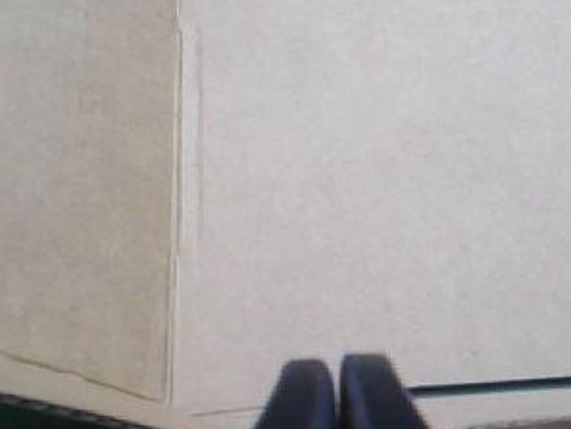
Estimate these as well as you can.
Estimate the camera's range to the spot at pixel (187, 374).
A. 0.121 m
B. 0.267 m
=> B. 0.267 m
Tell me the distance from the viewpoint to the spot at pixel (166, 212).
A. 0.296 m
B. 0.151 m
C. 0.580 m
D. 0.077 m
=> A. 0.296 m
Work out how far the spot at pixel (493, 152) is from the camera's viewpoint.
A. 0.477 m
B. 0.305 m
=> B. 0.305 m
Determine the distance from the spot at pixel (18, 308) to the spot at pixel (81, 333). Give it in m.
=> 0.020 m
camera to the spot at pixel (18, 308) distance pls
A. 0.237 m
B. 0.120 m
=> A. 0.237 m
